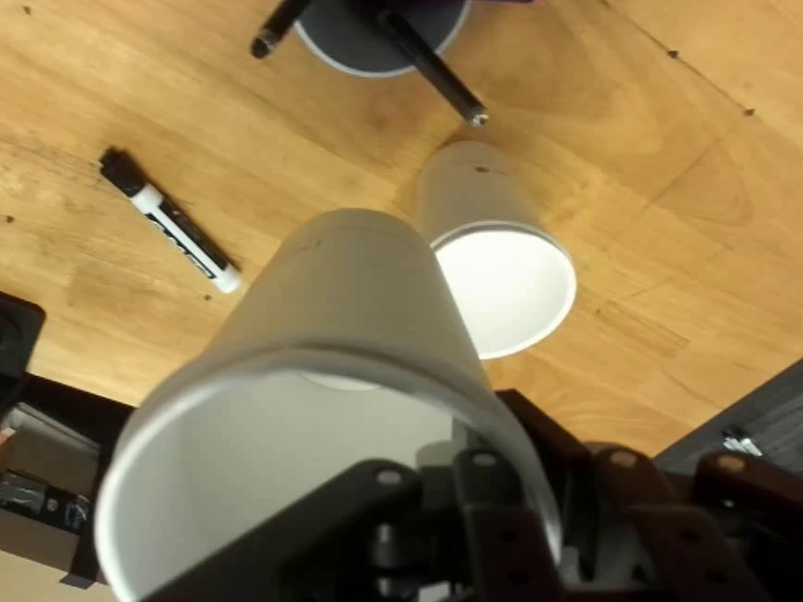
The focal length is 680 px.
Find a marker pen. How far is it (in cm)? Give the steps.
Pixel: (175, 223)
Opposite edges: (104, 152), (237, 285)
Apparent span = √((237 − 104)² + (285 − 152)²) = 188 px
Physical span ≈ 11.9 cm
Distance from the camera = focal length × physical span / apparent span = 680 × 11.9 / 188 = 43.0 cm
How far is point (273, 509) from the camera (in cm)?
19.0
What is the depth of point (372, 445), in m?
0.21
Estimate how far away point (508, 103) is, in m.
0.41
